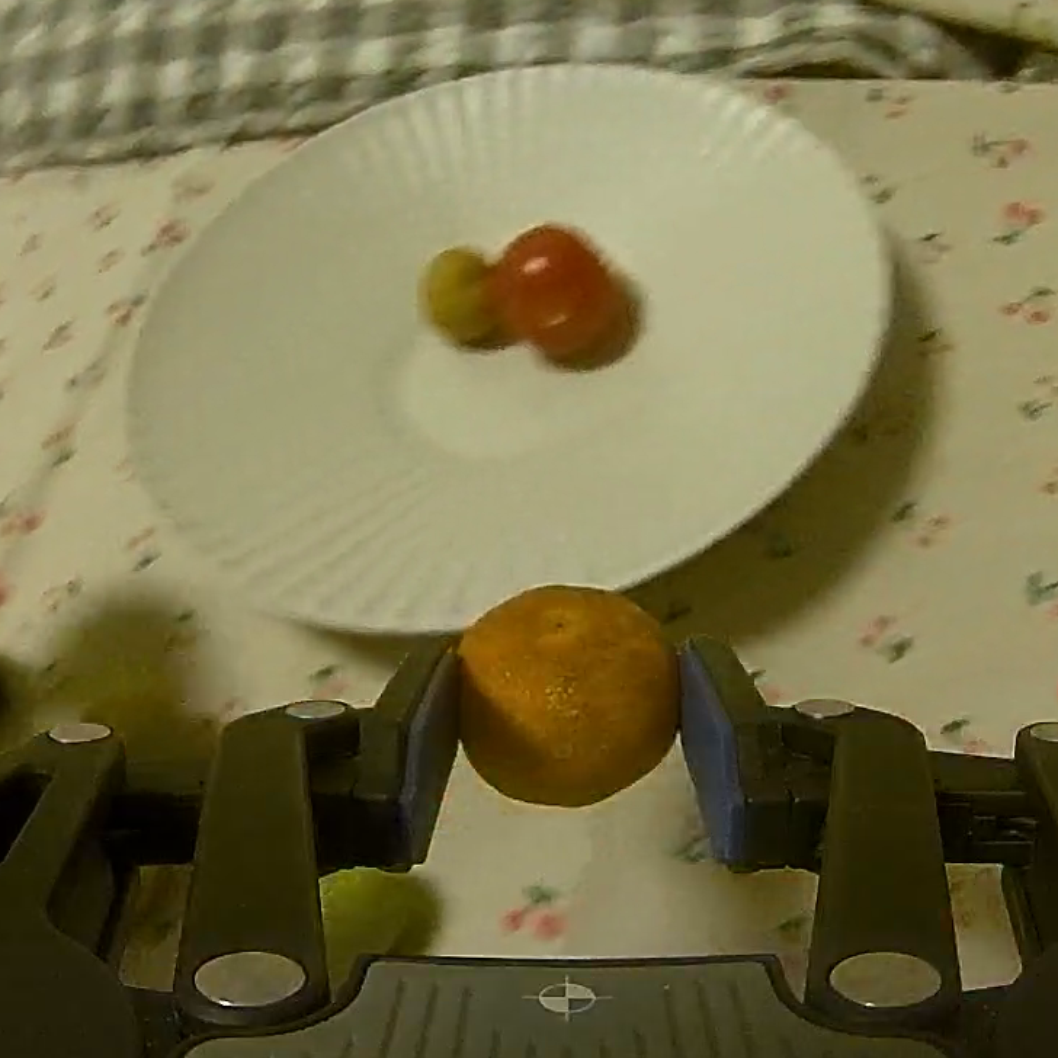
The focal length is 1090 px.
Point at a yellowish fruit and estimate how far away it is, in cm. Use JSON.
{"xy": [571, 685], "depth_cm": 12.7}
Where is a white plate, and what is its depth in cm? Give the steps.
Pixel: (369, 475)
Endpoints: (132, 436), (886, 249)
Size in the image = √((886 − 132)² + (436 − 249)²) = 777 px
Real size ≈ 20.6 cm
Distance from the camera = focal length × real size / size in the image = 1090 × 20.6 / 777 = 28.9 cm
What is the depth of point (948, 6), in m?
0.352
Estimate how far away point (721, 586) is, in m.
0.258
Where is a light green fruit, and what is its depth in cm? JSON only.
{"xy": [378, 914], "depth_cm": 20.3}
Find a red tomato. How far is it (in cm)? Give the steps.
Pixel: (555, 298)
Endpoints: (507, 246), (606, 345)
Size in the image = √((606 − 507)² + (345 − 246)²) = 140 px
Real size ≈ 3.9 cm
Distance from the camera = focal length × real size / size in the image = 1090 × 3.9 / 140 = 30.4 cm
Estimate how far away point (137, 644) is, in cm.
27.6
